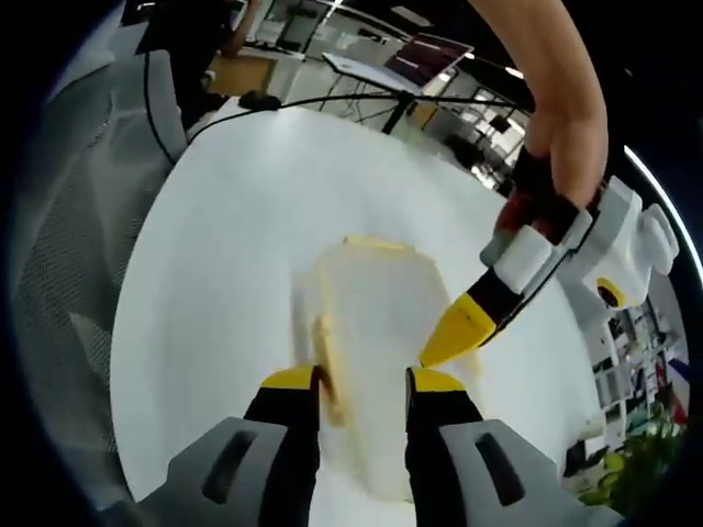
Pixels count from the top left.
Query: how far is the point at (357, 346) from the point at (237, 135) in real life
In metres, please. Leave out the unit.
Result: 0.364
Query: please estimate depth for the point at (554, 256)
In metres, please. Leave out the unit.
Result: 0.088
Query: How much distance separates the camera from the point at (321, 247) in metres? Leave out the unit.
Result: 0.243
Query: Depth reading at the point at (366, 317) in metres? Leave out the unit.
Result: 0.217
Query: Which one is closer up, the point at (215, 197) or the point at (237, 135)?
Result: point at (215, 197)
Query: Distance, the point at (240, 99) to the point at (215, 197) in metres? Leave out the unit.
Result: 0.339
